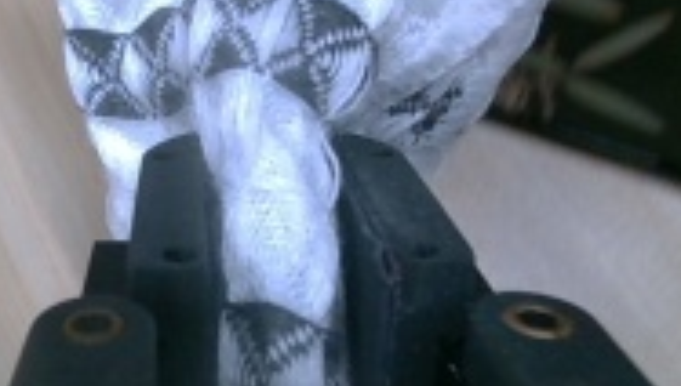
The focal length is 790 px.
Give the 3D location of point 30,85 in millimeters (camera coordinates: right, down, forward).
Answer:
(-66, -23, 161)

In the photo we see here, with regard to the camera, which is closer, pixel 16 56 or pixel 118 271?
pixel 118 271

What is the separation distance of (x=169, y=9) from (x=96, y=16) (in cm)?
1.2

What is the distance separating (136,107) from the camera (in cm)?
9.8

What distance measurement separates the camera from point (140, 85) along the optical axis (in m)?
0.097

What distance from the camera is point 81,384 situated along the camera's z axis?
6.1 cm

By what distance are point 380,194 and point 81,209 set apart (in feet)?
0.291

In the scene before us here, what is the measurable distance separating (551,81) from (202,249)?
3.65 inches

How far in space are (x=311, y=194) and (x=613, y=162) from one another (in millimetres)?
104

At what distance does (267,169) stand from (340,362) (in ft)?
0.070

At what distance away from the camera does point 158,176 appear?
8.8 cm

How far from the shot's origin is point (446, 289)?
3.02 inches

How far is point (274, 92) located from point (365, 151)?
0.54 inches

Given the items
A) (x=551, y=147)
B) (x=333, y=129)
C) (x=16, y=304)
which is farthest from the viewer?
(x=551, y=147)

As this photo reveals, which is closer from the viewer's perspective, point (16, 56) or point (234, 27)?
point (234, 27)

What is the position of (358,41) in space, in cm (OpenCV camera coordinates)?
(0.2, -1.7, 9.1)

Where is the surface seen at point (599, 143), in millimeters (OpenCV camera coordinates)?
(49, -10, 163)

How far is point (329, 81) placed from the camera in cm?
9.1

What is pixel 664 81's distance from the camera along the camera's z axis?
14.2 centimetres

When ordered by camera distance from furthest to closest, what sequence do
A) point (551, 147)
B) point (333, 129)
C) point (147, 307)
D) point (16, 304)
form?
point (551, 147) > point (16, 304) > point (333, 129) > point (147, 307)

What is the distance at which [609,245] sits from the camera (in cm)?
16.8

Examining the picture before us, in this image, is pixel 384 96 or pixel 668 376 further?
pixel 668 376

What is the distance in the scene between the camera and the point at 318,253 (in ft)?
0.274
